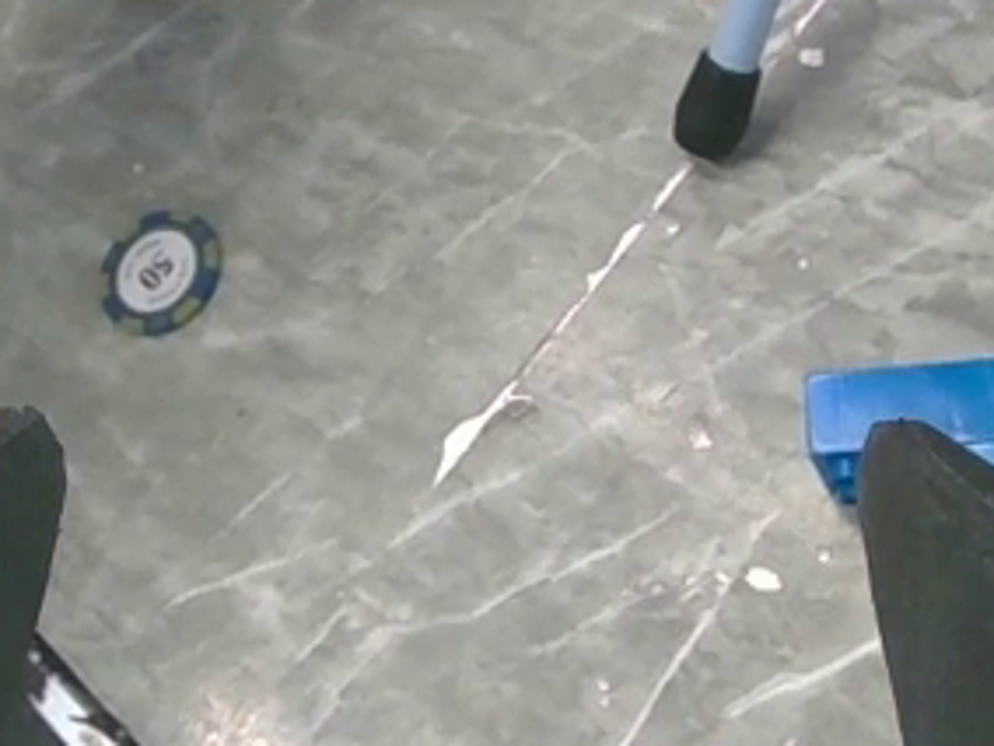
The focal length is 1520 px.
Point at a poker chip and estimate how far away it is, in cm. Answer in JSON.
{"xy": [162, 271], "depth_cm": 45.5}
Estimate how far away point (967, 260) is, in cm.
37.8
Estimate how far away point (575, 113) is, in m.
0.432
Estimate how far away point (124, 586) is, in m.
0.418
